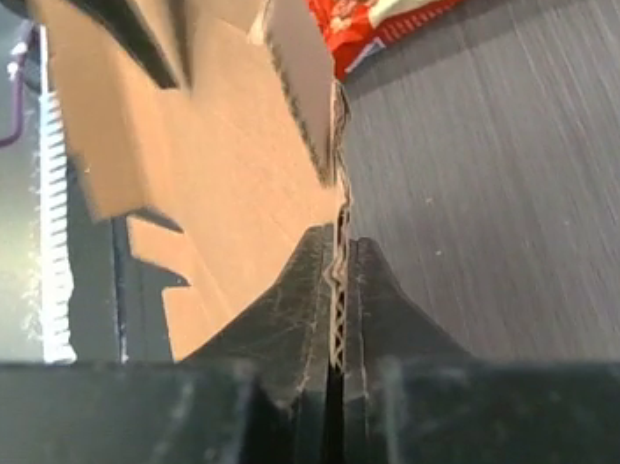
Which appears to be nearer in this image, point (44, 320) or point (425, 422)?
point (425, 422)

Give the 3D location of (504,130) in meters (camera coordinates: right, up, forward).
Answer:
(0.123, 0.064, 0.424)

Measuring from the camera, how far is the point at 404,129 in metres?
0.452

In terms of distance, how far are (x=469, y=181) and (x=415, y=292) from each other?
7.7 centimetres

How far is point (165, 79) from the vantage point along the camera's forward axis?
0.220 metres

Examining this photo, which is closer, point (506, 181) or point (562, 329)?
point (562, 329)

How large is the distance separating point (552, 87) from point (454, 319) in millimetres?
157

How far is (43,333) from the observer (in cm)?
53.0

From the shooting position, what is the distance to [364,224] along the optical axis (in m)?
0.449

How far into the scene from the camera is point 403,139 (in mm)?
450

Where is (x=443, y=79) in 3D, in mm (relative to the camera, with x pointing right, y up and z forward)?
(89, 101, 448)

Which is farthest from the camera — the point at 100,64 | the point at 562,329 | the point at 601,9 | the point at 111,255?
the point at 111,255

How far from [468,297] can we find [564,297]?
55mm

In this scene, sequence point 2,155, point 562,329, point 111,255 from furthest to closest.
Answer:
point 2,155 > point 111,255 > point 562,329

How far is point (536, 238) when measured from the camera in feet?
1.320

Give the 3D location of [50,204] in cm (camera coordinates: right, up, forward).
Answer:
(-20.5, 2.2, 55.8)

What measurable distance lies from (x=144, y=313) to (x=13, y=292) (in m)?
0.127

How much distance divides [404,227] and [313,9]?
162mm

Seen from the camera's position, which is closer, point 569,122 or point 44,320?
point 569,122

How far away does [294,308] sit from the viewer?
0.100 meters

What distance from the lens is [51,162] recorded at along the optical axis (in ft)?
1.865

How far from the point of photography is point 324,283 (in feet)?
0.361
